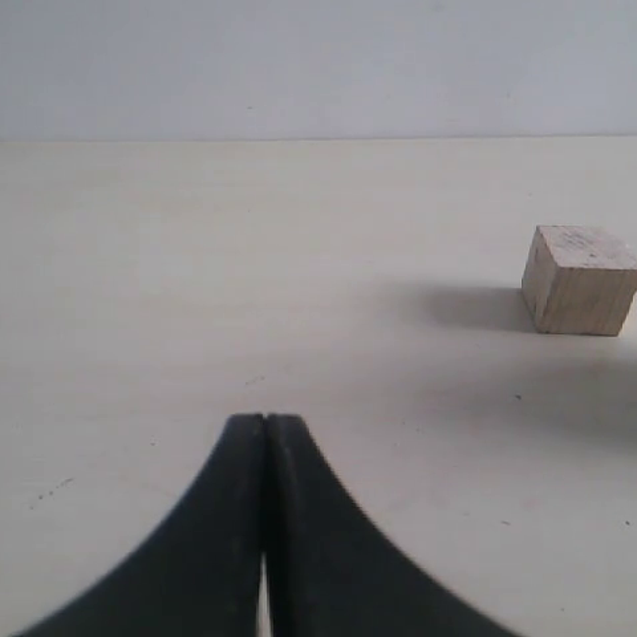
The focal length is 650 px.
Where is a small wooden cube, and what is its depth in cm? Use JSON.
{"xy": [583, 272], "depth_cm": 38.3}
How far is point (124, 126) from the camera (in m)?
0.66
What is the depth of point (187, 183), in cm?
58.9
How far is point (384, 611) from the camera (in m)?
0.06
